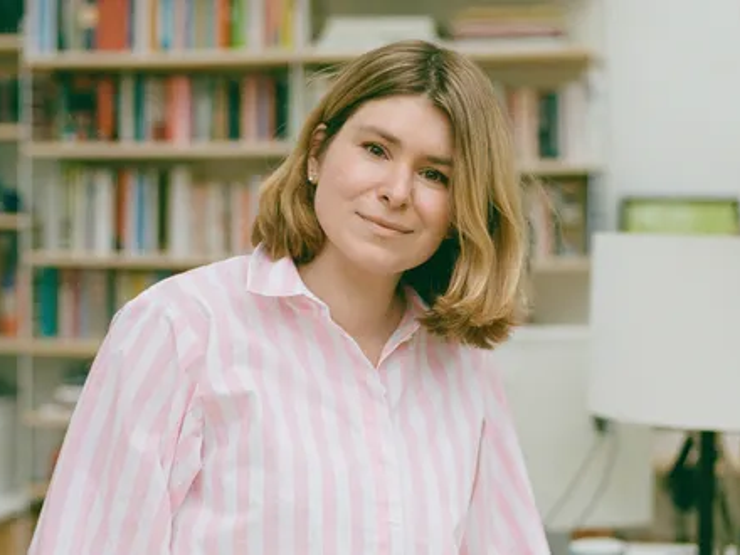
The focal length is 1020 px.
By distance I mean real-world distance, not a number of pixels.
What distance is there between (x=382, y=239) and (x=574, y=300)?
7.27 ft

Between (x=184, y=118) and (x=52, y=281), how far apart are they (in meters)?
0.68

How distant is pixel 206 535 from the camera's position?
105 cm

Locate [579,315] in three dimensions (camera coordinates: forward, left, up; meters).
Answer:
(3.20, -0.66, -0.12)

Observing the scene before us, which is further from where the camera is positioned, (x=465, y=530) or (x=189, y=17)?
(x=189, y=17)

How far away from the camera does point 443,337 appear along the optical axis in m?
1.23

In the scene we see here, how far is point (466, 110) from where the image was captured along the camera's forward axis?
1.09m

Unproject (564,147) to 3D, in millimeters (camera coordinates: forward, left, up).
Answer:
(3007, -575, 386)

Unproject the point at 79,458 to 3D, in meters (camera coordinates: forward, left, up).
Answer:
(1.04, 0.29, -0.18)

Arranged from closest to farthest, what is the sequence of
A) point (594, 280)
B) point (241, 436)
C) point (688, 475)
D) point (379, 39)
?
point (241, 436)
point (594, 280)
point (688, 475)
point (379, 39)

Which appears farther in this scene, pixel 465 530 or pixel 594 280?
pixel 594 280

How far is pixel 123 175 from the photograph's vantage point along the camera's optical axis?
3.26 meters

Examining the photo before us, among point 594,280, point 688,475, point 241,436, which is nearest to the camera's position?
point 241,436

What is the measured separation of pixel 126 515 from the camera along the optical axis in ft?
3.36

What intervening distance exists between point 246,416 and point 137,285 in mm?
2318

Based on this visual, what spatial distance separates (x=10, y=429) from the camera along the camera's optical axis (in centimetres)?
348

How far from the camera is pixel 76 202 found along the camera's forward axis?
10.7 feet

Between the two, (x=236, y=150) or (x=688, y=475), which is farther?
(x=236, y=150)

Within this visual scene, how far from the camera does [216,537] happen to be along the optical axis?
1.04 m

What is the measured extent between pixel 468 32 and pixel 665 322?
152cm

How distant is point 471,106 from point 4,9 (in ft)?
8.76

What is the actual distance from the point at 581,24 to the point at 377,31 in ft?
2.17

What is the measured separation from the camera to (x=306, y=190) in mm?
1204
